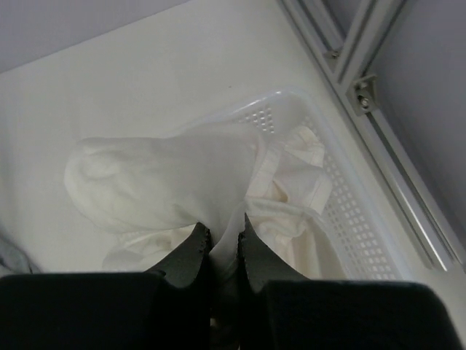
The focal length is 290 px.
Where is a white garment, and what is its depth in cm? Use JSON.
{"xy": [143, 189], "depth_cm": 14.6}
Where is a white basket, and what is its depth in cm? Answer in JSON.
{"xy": [360, 237], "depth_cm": 36.8}
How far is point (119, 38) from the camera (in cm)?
56.8
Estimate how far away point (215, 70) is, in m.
0.53
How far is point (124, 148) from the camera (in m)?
0.16
